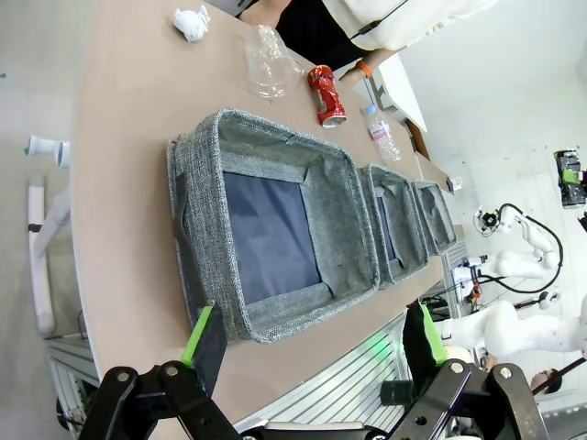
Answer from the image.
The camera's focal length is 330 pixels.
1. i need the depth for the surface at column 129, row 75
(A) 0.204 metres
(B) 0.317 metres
(B) 0.317 metres
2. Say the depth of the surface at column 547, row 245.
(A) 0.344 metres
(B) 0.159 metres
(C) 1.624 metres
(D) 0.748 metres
(C) 1.624 metres
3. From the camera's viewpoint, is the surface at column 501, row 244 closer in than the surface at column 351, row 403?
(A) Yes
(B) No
(B) No
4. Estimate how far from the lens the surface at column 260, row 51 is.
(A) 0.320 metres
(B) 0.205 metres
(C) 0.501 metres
(C) 0.501 metres
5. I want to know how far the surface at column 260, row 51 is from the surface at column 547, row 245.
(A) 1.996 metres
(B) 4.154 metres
(A) 1.996 metres
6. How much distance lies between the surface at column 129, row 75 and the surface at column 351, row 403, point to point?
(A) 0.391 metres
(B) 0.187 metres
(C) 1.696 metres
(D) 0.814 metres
(D) 0.814 metres
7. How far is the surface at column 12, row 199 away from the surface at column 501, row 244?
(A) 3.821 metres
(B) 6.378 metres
(A) 3.821 metres
